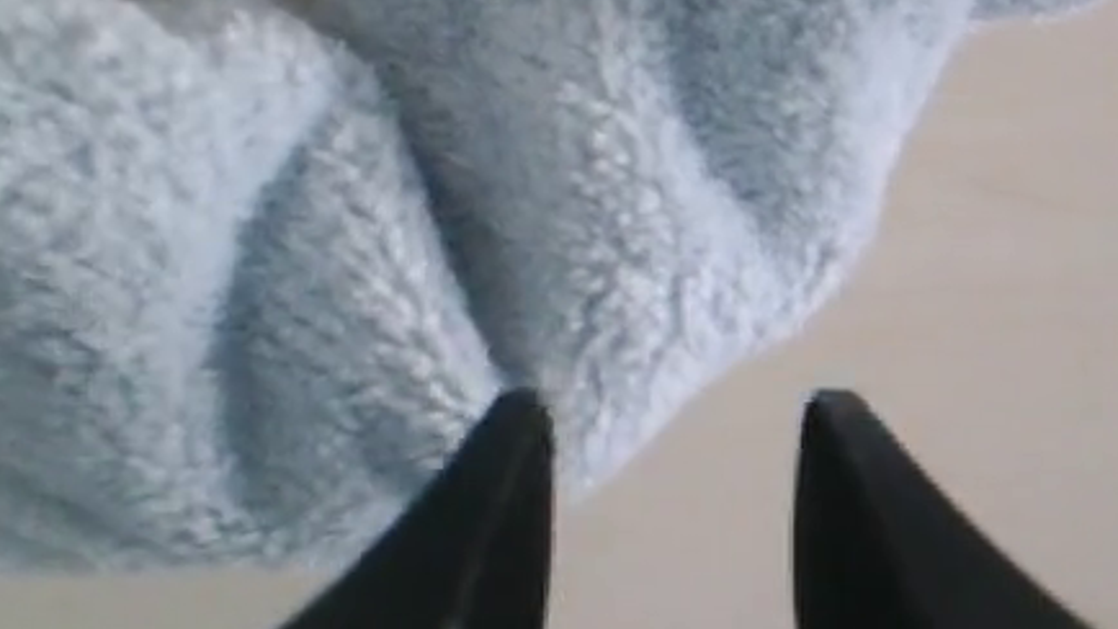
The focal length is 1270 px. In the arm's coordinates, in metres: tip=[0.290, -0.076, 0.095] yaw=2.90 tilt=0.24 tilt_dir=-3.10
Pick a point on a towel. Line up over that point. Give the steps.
Towel: at (717, 21)
Going straight down, the gripper lands at: (603, 308)
Offset right in the image ≈ 0.015 m
Offset up in the image ≈ 0.036 m
Image right, in the arm's axes = (cos(yaw), sin(yaw)) = (cos(2.90), sin(2.90)) = (-0.971, 0.239)
Image up, in the arm's axes = (-sin(yaw), cos(yaw)) = (-0.239, -0.971)
Move = offset right × image right + offset up × image up = 0.015 × (-0.971, 0.239) + 0.036 × (-0.239, -0.971) = (-0.023, -0.031) m
Goal = tip + move = (0.290, -0.076) + (-0.023, -0.031) = (0.267, -0.107) m
Length of the move = √((-0.023)² + (-0.031)²) = 0.039 m
Already lined up (within 0.02 m)? 0.039 ≥ 0.02, so no
